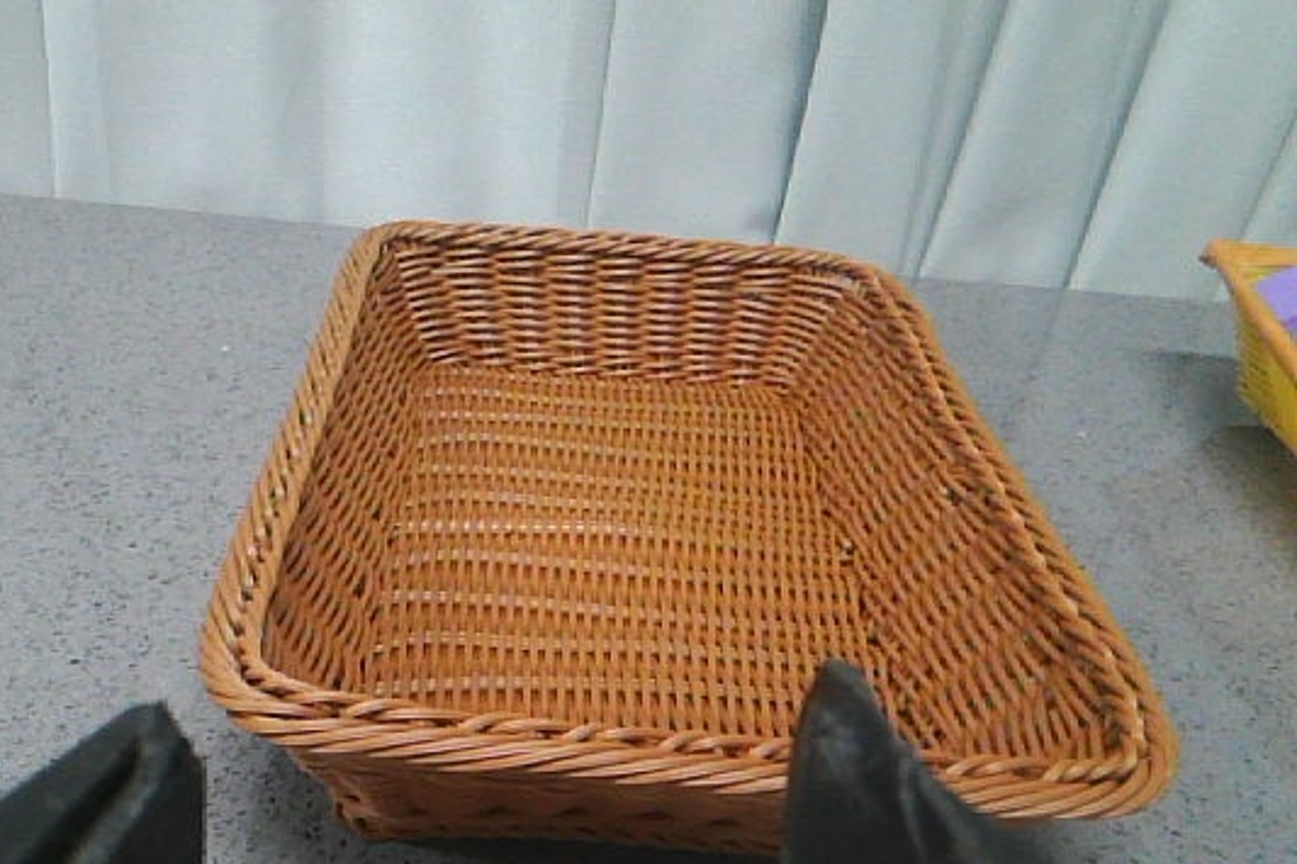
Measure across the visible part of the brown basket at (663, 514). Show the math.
Physical size ≈ 24.3 cm
Edges: (239, 522), (1068, 554)
Apparent size = √((1068 − 239)² + (554 − 522)²) = 830 px
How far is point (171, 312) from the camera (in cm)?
59.8
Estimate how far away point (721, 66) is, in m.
0.669
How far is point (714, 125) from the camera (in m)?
0.689
